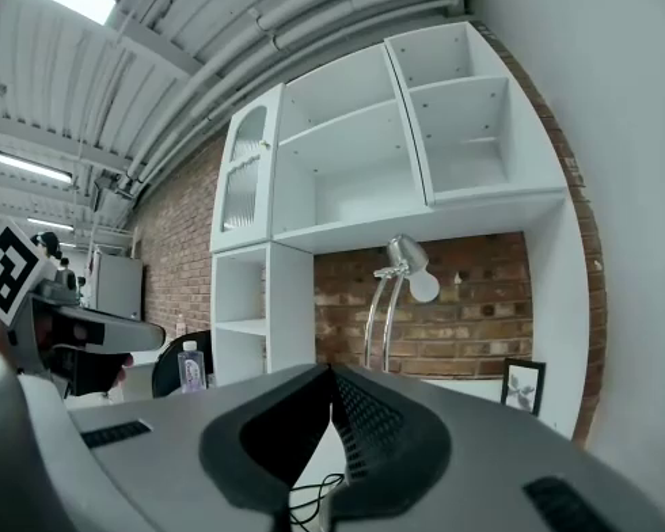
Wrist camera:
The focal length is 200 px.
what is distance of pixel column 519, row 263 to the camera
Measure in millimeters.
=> 501 millimeters
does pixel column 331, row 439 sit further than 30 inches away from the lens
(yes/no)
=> no
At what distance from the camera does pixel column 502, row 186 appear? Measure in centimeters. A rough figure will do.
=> 29 centimeters
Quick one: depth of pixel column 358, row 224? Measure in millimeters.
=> 444 millimeters
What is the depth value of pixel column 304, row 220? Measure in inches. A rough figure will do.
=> 28 inches
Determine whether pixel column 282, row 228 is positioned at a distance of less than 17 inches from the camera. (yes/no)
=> no
